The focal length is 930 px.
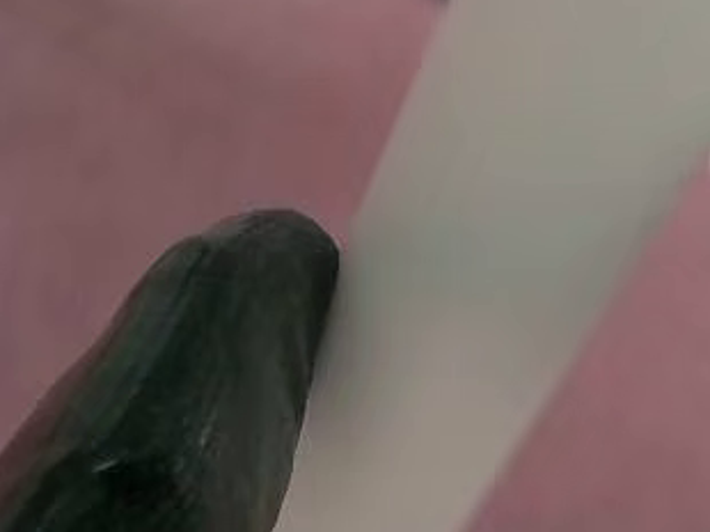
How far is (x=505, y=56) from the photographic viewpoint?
0.083 m

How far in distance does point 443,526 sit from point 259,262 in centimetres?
4.6

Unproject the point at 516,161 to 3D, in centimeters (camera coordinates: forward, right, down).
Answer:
(8.7, 1.5, -1.0)

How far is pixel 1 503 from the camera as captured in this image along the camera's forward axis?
6.6 cm

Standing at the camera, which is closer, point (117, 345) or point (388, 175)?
point (117, 345)

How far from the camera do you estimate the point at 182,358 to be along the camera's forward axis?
0.233 feet

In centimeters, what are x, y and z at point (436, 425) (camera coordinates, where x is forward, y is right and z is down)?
(10.6, 0.9, 1.8)

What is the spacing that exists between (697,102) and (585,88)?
10mm

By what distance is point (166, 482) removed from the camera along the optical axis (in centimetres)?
6.5

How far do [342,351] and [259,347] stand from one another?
0.024 metres

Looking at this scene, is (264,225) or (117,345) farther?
(264,225)

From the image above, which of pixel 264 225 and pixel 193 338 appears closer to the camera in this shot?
pixel 193 338

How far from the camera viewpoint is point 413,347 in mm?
100

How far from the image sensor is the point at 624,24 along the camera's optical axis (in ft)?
0.257

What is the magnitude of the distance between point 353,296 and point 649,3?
0.044m

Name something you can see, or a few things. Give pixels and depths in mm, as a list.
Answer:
- leg (633, 42): 79 mm

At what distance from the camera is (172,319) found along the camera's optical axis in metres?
0.075

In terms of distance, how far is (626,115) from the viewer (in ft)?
0.268
